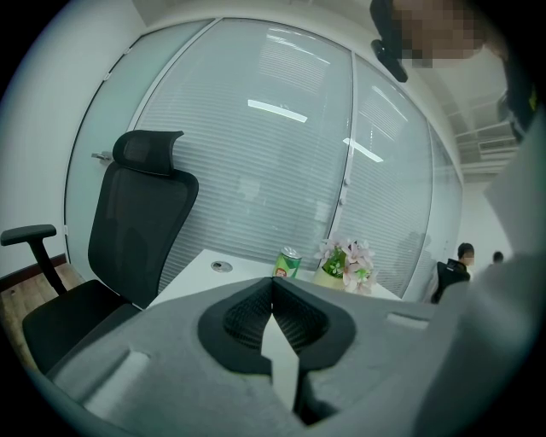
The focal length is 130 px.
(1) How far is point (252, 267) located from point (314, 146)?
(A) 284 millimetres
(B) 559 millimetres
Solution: (B) 559 millimetres
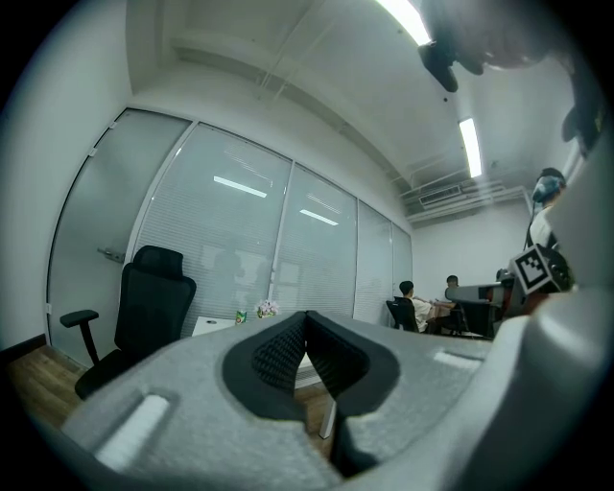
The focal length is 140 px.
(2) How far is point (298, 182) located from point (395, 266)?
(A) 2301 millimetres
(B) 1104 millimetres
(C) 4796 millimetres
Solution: (A) 2301 millimetres
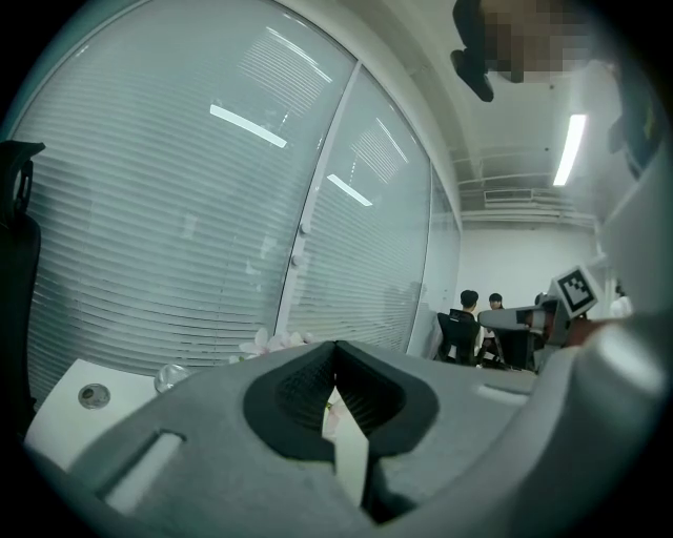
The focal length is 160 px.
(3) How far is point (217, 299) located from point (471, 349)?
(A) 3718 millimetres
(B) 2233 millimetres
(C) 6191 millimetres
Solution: (B) 2233 millimetres
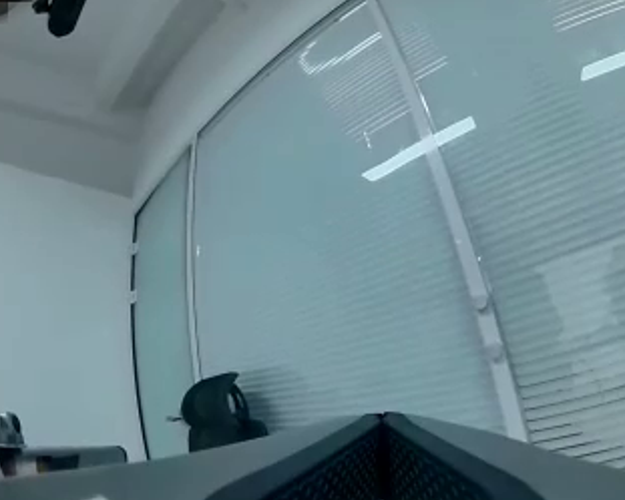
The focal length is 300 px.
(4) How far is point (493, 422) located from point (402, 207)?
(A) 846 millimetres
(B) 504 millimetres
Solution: (B) 504 millimetres
